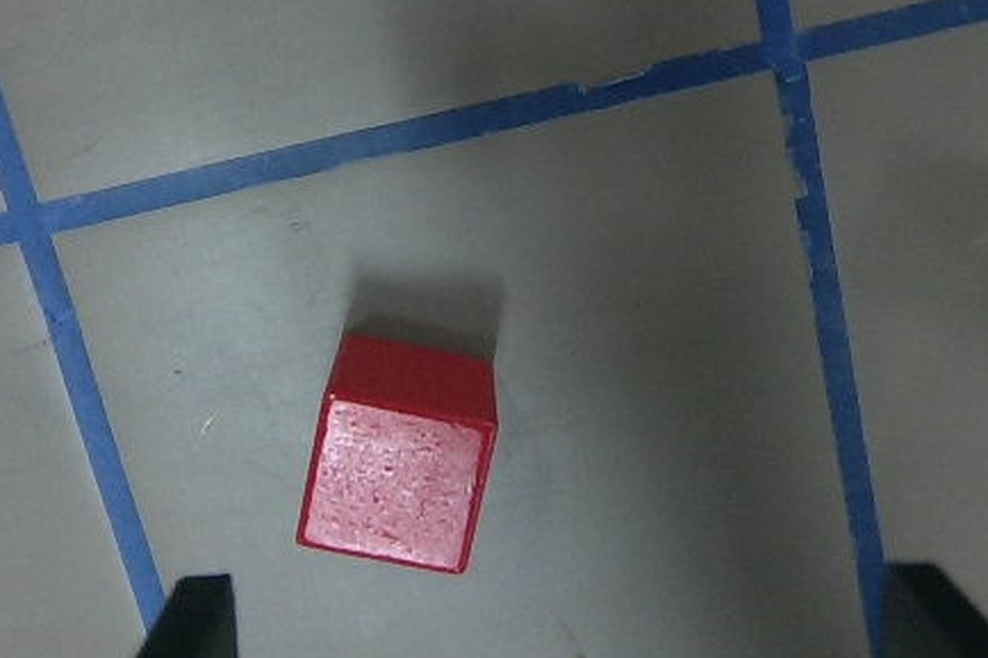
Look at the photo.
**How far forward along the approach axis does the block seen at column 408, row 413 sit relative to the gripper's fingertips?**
13.1 centimeters

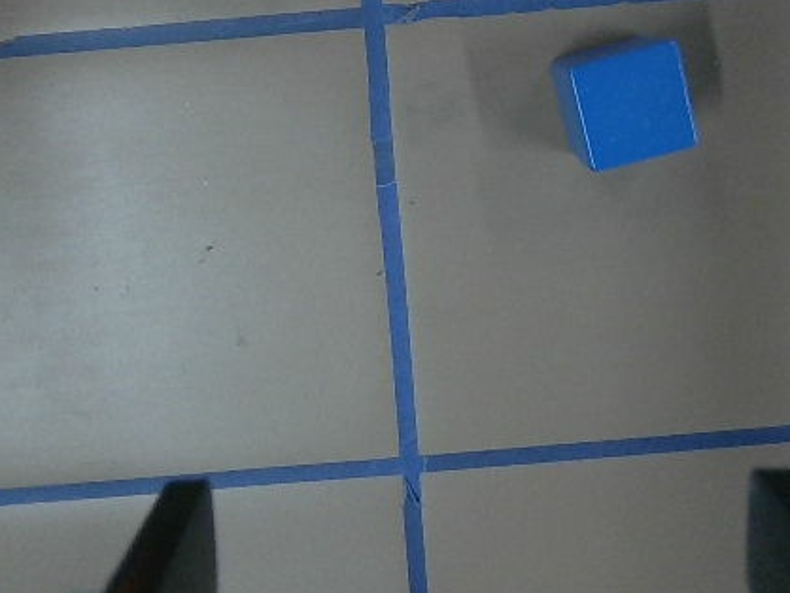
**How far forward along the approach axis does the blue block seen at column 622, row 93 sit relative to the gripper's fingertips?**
23.5 centimeters

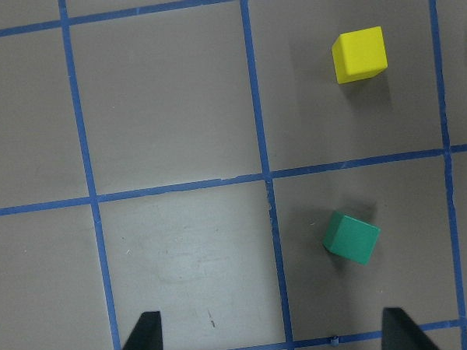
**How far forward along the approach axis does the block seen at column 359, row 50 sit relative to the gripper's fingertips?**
29.1 centimeters

